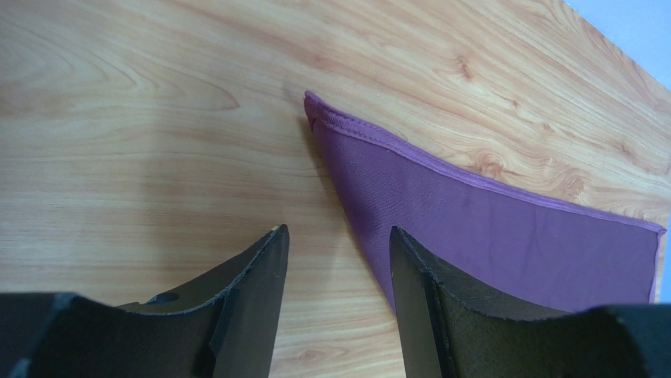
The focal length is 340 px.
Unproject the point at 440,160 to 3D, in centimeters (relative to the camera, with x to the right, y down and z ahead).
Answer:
(5.8, -1.8, 19.7)

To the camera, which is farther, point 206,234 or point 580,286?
point 580,286

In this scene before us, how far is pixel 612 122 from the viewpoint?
0.317 meters

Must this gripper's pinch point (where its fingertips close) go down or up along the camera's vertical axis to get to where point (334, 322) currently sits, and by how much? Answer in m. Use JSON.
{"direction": "down", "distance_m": 0.046}

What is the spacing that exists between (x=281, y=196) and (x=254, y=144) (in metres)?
0.026

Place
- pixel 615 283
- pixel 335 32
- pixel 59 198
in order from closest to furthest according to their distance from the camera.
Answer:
pixel 59 198
pixel 335 32
pixel 615 283

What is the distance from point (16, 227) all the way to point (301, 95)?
11.2 cm

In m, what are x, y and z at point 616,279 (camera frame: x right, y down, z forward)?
(0.279, 0.088, 0.340)

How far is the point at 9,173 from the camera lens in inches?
4.17

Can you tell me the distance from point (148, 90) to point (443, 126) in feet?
0.503

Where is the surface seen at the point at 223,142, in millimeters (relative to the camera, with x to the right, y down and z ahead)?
(-48, -20, 139)

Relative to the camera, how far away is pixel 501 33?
8.90 inches

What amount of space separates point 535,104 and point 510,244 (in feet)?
0.347

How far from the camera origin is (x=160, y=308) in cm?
6.2

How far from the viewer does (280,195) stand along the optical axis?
152 mm

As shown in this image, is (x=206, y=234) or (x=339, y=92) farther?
(x=339, y=92)

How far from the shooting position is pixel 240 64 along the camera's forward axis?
0.460 feet

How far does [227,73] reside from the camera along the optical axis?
138mm

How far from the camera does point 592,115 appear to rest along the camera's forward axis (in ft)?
0.975

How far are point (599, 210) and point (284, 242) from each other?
12.44 inches

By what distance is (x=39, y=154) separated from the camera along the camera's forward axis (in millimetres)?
109

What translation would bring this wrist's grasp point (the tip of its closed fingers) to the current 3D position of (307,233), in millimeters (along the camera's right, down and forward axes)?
(-15, 0, 11)

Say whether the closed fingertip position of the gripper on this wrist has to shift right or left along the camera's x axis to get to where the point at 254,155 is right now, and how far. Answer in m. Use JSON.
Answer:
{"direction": "left", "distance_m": 0.036}

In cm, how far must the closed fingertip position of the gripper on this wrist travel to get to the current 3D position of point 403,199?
5.2

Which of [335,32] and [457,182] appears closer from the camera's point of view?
[335,32]

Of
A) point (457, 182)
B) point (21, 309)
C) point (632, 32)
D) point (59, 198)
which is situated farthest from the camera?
point (632, 32)

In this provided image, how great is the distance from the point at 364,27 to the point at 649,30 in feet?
0.906
